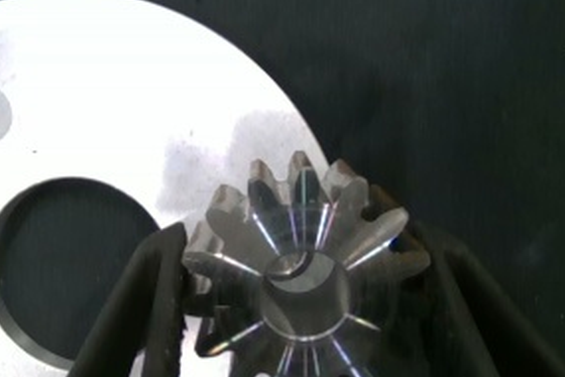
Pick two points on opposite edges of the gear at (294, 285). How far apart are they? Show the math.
Real size ≈ 3.9 cm
Edges: (255, 376), (346, 166)
Size in pixels = √((346 - 255)² + (376 - 166)²) = 229 px
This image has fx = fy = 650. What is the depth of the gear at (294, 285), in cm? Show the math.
Depth = focal length · real size / size in pixels = 650 · 3.9 / 229 = 11.1 cm
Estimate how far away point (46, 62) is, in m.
0.15
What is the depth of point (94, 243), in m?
0.17
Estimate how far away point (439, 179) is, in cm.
15.6
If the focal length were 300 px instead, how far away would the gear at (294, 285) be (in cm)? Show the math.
Depth = focal length · real size / size in pixels = 300 · 3.9 / 229 = 5.1 cm
